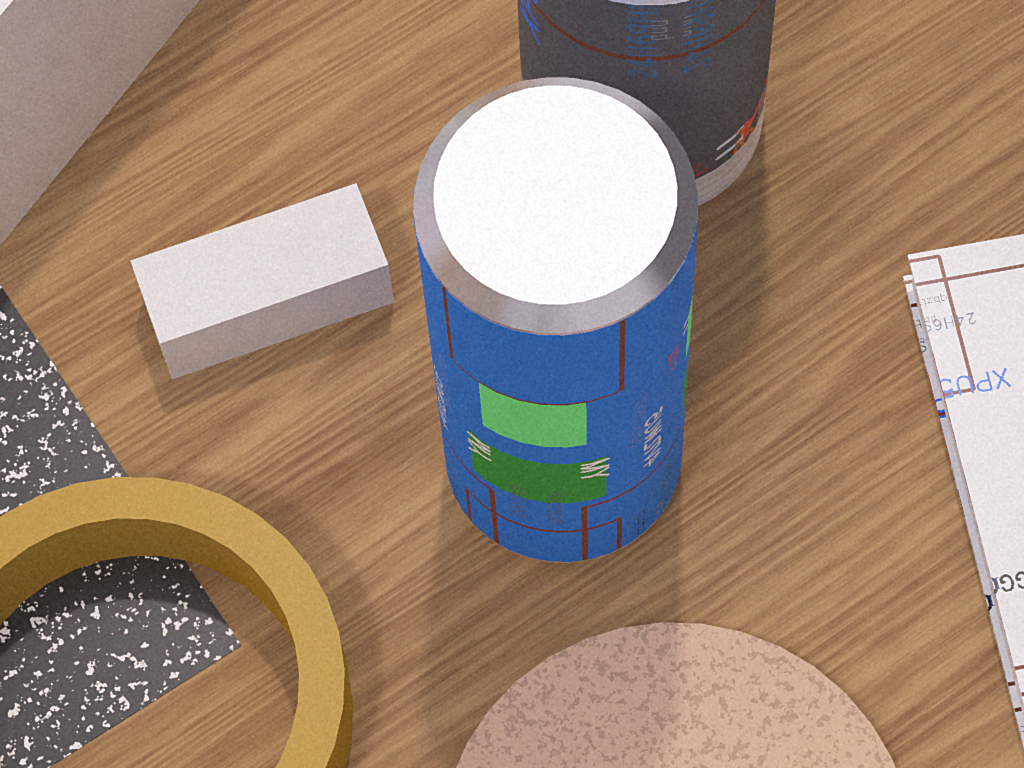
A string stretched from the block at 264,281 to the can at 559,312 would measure 14 cm.
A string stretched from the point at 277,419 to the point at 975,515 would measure 16 cm.
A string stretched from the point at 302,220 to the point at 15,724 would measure 13 cm.
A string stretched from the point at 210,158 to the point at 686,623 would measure 16 cm.
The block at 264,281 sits 68 cm from the camera.
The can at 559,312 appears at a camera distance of 55 cm.
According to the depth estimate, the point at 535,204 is 56 cm from the camera.
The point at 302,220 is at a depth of 69 cm.
